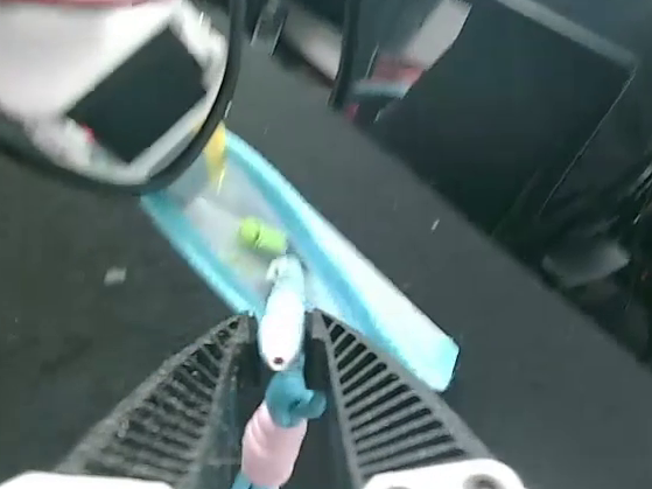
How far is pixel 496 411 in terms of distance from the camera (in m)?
0.32

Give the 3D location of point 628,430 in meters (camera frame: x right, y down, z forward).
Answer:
(0.197, 0.121, 0.352)

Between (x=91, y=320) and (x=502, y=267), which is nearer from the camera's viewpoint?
(x=91, y=320)

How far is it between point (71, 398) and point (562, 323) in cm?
34.6

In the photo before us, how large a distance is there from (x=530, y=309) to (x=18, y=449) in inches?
13.54

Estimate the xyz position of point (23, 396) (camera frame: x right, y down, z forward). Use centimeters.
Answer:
(-12.2, 6.1, 21.1)

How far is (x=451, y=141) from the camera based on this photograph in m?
0.72

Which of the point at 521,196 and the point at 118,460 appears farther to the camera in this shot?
the point at 521,196

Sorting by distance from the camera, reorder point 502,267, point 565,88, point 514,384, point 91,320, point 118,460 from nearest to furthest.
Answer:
point 118,460
point 91,320
point 514,384
point 502,267
point 565,88

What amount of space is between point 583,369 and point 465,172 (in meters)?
0.40

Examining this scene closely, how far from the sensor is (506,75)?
0.65 meters

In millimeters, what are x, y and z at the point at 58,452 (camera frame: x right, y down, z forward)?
(-103, 80, 203)

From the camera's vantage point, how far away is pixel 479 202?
735 millimetres

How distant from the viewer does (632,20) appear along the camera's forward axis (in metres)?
0.63

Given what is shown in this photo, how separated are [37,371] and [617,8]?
713 mm

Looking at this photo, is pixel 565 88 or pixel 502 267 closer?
pixel 502 267

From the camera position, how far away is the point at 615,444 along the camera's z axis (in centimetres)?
33.6

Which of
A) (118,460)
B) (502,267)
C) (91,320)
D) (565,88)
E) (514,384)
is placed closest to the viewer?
(118,460)

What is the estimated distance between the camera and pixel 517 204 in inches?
27.69

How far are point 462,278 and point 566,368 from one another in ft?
0.30

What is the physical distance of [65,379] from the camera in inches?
8.78

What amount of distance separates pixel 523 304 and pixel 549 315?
0.077ft

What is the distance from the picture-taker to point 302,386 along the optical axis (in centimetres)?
13.0
